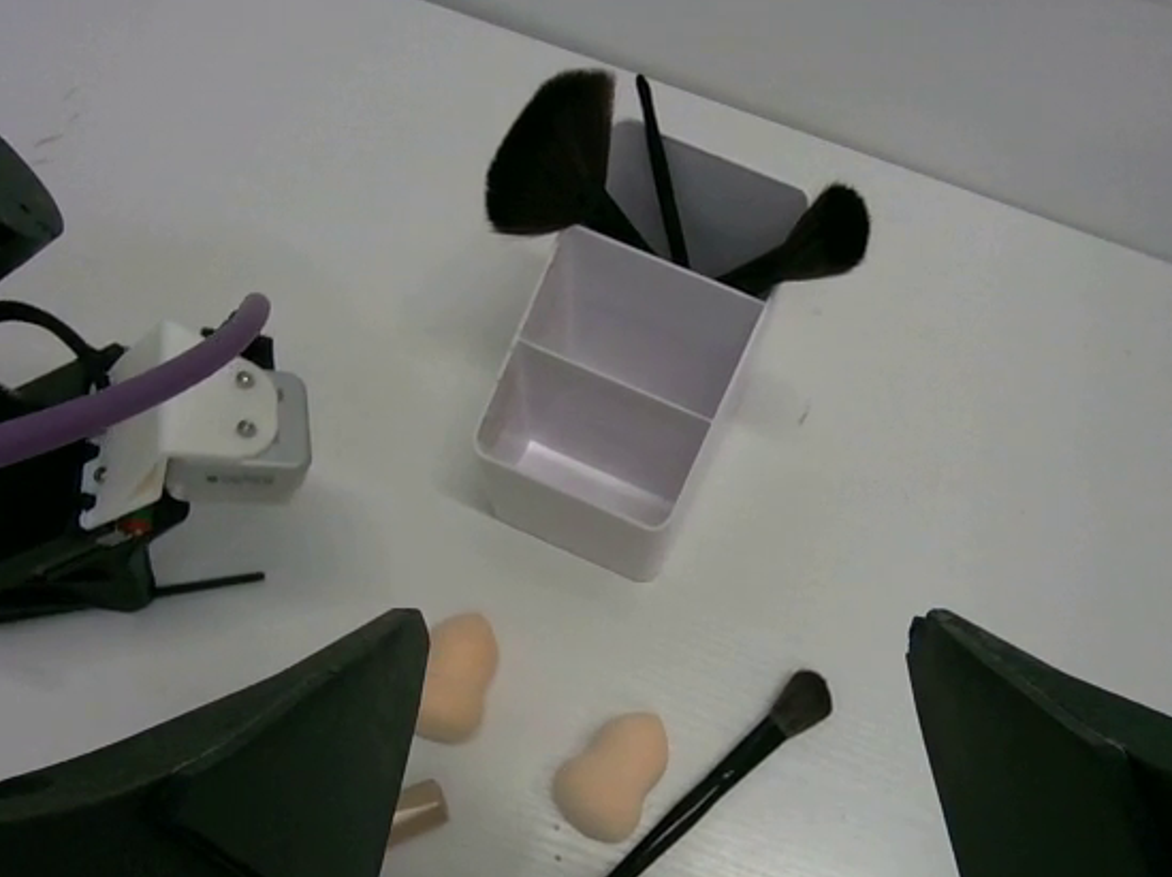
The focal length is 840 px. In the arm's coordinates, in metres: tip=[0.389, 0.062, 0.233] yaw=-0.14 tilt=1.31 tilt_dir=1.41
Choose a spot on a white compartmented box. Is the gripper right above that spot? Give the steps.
White compartmented box: at (611, 406)
Spot straight below the gripper: (622, 795)
Error right in the picture ≈ -0.010 m
Error up in the picture ≈ 0.159 m
Picture right, in the arm's axes = (cos(yaw), sin(yaw)) = (cos(-0.14), sin(-0.14)) = (0.990, -0.140)
Picture up, in the arm's axes = (-sin(yaw), cos(yaw)) = (0.140, 0.990)
Move = error right × picture right + error up × picture up = -0.010 × (0.990, -0.140) + 0.159 × (0.140, 0.990) = (0.012, 0.159) m
New position = tip + move = (0.389, 0.062) + (0.012, 0.159) = (0.401, 0.221) m
Length of the move = √(0.012² + 0.159²) = 0.159 m
Lined up (within 0.02 m)? 0.159 ≥ 0.02, so no
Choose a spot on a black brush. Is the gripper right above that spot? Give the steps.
Black brush: at (805, 700)
Spot straight below the gripper: (622, 795)
Error right in the picture ≈ 0.085 m
Error up in the picture ≈ 0.044 m
Picture right, in the arm's axes = (cos(yaw), sin(yaw)) = (cos(-0.14), sin(-0.14)) = (0.990, -0.140)
Picture up, in the arm's axes = (-sin(yaw), cos(yaw)) = (0.140, 0.990)
Move = error right × picture right + error up × picture up = 0.085 × (0.990, -0.140) + 0.044 × (0.140, 0.990) = (0.090, 0.032) m
New position = tip + move = (0.389, 0.062) + (0.090, 0.032) = (0.479, 0.094) m
Length of the move = √(0.090² + 0.032²) = 0.096 m
Lined up (within 0.02 m)? 0.096 ≥ 0.02, so no
